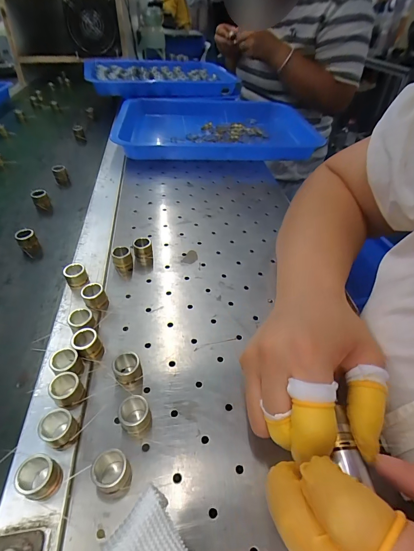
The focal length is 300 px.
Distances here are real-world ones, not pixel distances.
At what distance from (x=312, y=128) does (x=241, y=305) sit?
3.288ft

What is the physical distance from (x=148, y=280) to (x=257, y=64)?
105.4cm

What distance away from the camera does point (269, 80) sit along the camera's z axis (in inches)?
42.95

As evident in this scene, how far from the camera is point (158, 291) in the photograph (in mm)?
310

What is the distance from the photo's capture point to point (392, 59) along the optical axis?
6.223ft

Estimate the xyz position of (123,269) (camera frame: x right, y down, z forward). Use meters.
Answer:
(-0.091, -0.007, 0.329)

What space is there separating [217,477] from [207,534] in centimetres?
2.8

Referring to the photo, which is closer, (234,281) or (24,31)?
(234,281)

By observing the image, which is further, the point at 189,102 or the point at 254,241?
the point at 189,102

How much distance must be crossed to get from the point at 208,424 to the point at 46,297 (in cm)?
21.0

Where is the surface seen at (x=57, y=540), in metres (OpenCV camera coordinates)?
(-0.083, 0.148, 0.169)

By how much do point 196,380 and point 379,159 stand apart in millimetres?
239

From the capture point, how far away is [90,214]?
42.0cm

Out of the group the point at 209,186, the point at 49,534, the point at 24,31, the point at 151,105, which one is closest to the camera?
the point at 49,534

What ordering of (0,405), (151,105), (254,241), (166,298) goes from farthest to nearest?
(151,105)
(254,241)
(166,298)
(0,405)

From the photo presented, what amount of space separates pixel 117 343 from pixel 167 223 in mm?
192

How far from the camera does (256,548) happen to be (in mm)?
167

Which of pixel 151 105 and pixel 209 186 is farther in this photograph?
pixel 151 105

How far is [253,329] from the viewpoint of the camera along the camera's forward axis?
10.99 inches

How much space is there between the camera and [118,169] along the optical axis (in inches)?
20.48

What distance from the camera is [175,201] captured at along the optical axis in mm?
445

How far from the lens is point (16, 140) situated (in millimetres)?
679

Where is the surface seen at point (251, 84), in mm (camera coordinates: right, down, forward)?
(170, -729, 1149)
